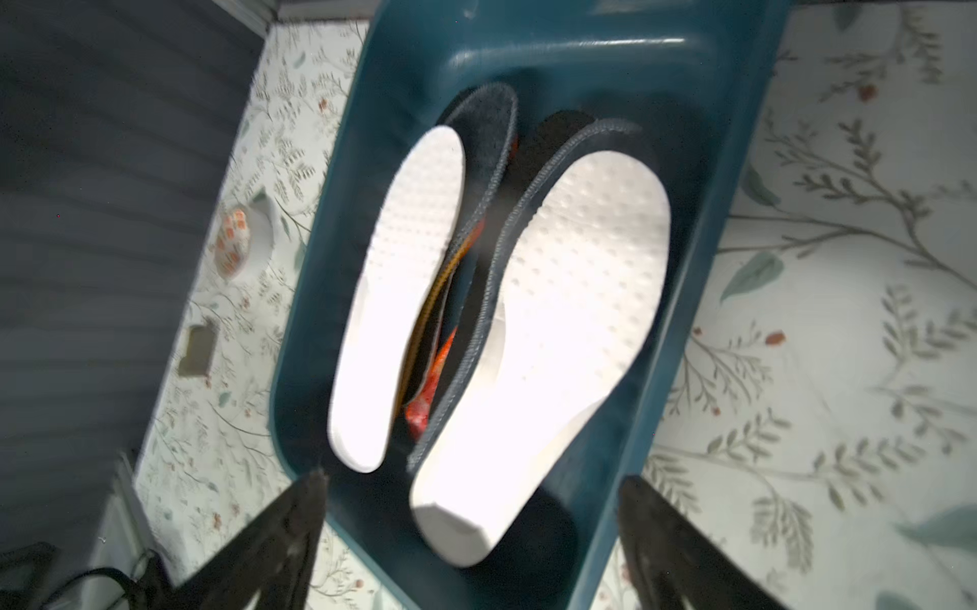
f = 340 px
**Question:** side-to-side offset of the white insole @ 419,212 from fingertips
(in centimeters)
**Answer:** left by 3.9 centimeters

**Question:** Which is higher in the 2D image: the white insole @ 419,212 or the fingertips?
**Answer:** the white insole @ 419,212

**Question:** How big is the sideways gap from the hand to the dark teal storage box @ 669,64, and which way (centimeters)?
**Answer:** right by 11.4 centimeters

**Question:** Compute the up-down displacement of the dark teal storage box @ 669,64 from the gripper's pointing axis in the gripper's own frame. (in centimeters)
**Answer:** up by 11.3 centimeters

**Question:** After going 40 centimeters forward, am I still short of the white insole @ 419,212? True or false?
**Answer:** false

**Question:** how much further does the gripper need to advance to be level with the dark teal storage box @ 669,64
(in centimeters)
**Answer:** 17.5 centimeters

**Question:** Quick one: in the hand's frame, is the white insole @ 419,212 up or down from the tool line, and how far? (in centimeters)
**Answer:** up by 3.2 centimeters

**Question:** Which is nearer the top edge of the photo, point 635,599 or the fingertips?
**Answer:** the fingertips

